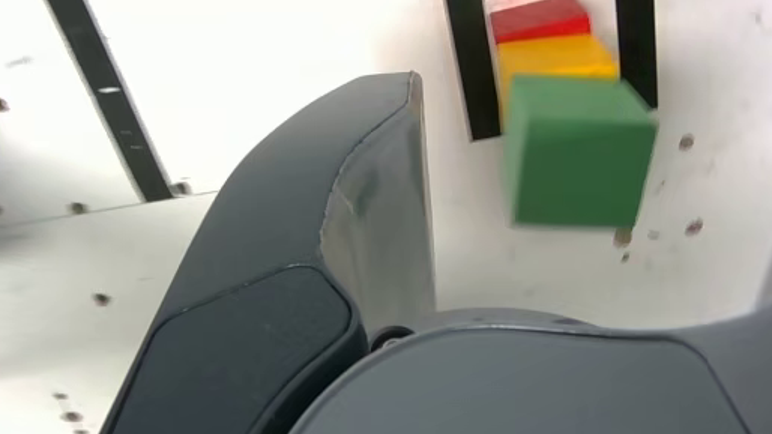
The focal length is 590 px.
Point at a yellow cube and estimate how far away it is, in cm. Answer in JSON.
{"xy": [577, 56], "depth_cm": 22.6}
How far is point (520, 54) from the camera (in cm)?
23.7
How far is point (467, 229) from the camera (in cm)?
33.3
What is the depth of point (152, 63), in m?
0.296
